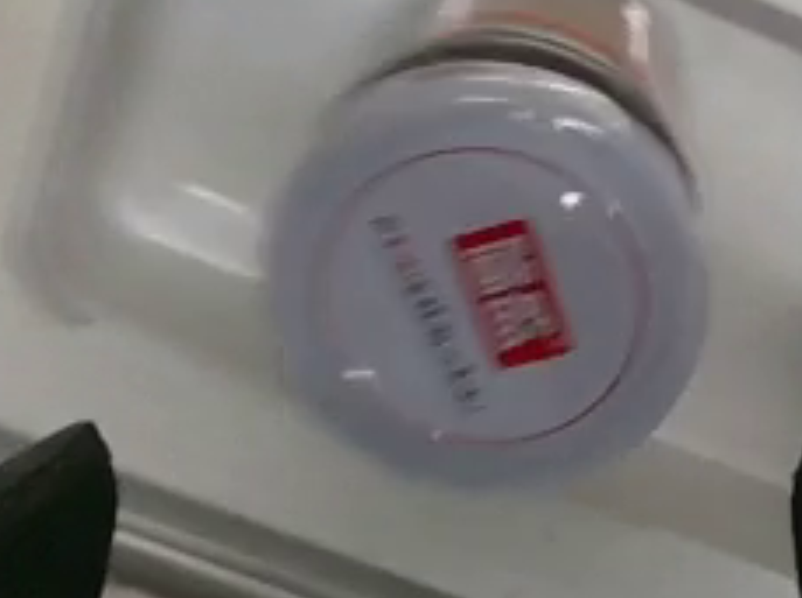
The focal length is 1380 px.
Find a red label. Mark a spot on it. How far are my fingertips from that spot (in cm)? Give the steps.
Where the fingertips would meet: at (450, 464), depth ≈ 14.9 cm
Red label: at (502, 271), depth ≈ 18.3 cm
Forward = object depth - fingertip depth = 18.3 - 14.9 = 3.4 cm
Right of the fingertips ≈ 0.5 cm
Down from the fingertips ≈ -2.2 cm
Straight-line distance = √(forward² + right² + down²) = √(3.4² + 0.5² + (-2.2)²) = 4.1 cm
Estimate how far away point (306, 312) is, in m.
0.187
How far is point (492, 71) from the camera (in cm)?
17.9
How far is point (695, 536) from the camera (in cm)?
31.3
